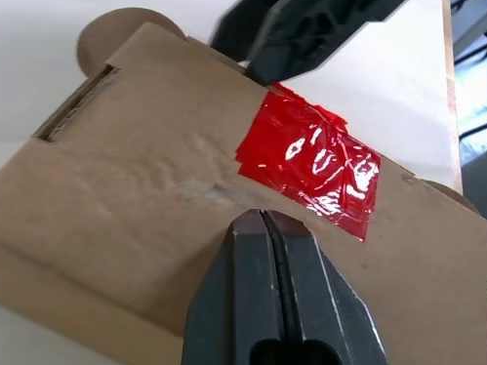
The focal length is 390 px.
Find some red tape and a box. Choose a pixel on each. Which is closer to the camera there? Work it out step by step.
Red tape: pixel (298, 149), depth ≈ 12.5 cm
Box: pixel (94, 235), depth ≈ 8.8 cm
Compare the depths: 8.8 < 12.5
Closer: box
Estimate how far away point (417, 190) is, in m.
0.136
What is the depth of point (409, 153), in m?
0.244
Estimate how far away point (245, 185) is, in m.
0.110
